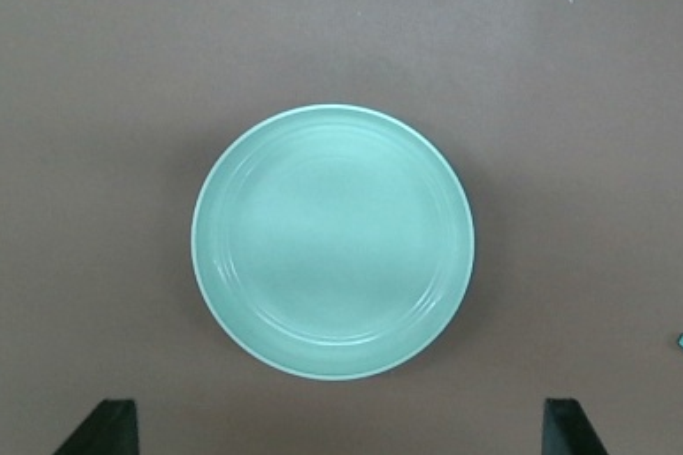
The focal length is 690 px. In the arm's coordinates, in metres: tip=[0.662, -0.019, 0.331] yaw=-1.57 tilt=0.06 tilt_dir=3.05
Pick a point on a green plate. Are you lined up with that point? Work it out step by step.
Green plate: pixel (335, 231)
Spot straight below the gripper: (374, 172)
Error right in the picture ≈ -0.029 m
Error up in the picture ≈ -0.043 m
Picture right, in the arm's axes = (cos(yaw), sin(yaw)) = (cos(-1.57), sin(-1.57)) = (0.001, -1.000)
Picture up, in the arm's axes = (-sin(yaw), cos(yaw)) = (1.000, 0.001)
Move = error right × picture right + error up × picture up = -0.029 × (0.001, -1.000) + (-0.043) × (1.000, 0.001) = (-0.043, 0.029) m
Target = tip + move = (0.662, -0.019) + (-0.043, 0.029) = (0.619, 0.010) m
Distance to move = √((-0.043)² + 0.029²) = 0.052 m
Lined up (within 0.02 m)? 0.052 ≥ 0.02, so no
